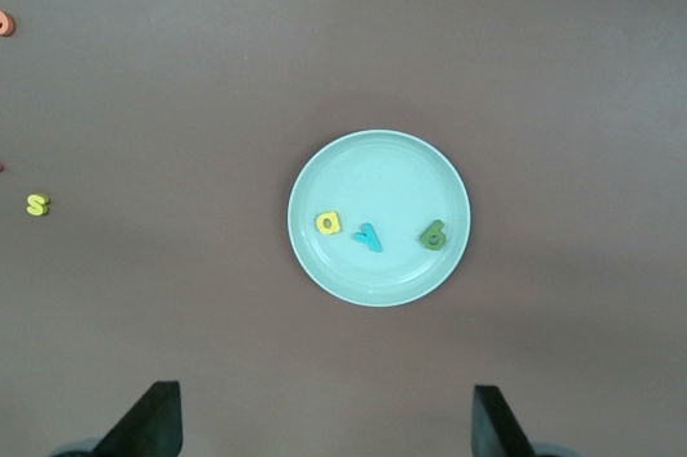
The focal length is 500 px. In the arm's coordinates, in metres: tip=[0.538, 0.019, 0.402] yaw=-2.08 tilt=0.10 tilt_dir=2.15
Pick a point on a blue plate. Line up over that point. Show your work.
Blue plate: pixel (388, 184)
Where the gripper would land: (366, 196)
Offset right in the picture ≈ 0.024 m
Offset up in the picture ≈ 0.015 m
Picture right, in the arm's axes = (cos(yaw), sin(yaw)) = (cos(-2.08), sin(-2.08)) = (-0.487, -0.873)
Picture up, in the arm's axes = (-sin(yaw), cos(yaw)) = (0.873, -0.487)
Move = offset right × picture right + offset up × picture up = 0.024 × (-0.487, -0.873) + 0.015 × (0.873, -0.487) = (0.001, -0.028) m
Target = tip + move = (0.538, 0.019) + (0.001, -0.028) = (0.539, -0.009) m
Distance to move = √(0.001² + (-0.028)²) = 0.028 m
Already lined up (within 0.02 m)? 0.028 ≥ 0.02, so no
